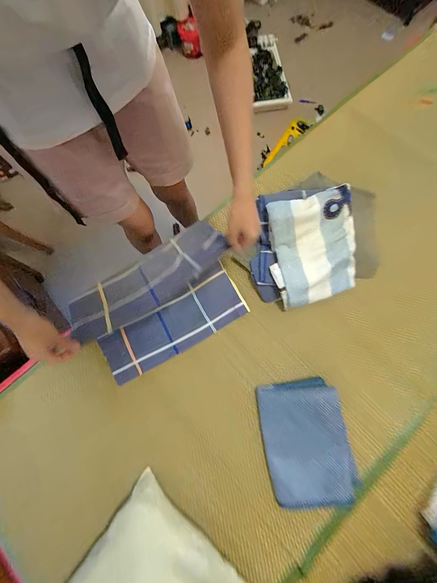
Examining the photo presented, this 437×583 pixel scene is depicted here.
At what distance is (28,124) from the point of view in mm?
364

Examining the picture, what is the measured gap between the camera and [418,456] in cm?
55.1

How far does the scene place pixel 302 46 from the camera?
5.097 feet

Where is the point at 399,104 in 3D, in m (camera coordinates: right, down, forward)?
(0.904, -0.933, 1.217)

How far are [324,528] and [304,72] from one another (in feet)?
7.68

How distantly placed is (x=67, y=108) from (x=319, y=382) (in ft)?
2.33

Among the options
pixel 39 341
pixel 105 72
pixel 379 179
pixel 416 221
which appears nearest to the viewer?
pixel 105 72

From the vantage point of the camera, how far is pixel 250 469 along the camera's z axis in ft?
1.82

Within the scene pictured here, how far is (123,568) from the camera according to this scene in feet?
1.45

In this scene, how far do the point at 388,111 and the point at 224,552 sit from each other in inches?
73.45

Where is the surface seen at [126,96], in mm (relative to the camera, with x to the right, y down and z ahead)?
(-154, -326, 408)

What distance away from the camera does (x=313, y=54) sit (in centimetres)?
157.0

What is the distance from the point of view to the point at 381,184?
4.148 feet

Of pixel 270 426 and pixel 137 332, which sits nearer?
pixel 270 426

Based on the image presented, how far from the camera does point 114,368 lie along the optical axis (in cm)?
58.7

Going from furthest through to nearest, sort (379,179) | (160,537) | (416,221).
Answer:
(379,179)
(416,221)
(160,537)

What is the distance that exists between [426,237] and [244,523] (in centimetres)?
126.5

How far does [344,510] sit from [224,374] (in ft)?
1.23

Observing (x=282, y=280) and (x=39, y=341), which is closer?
(x=39, y=341)

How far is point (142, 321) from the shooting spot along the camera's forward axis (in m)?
0.63

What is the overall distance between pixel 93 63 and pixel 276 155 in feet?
3.81

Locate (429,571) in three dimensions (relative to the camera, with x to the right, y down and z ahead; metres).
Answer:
(0.412, 0.547, 0.476)

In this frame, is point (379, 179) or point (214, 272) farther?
point (379, 179)
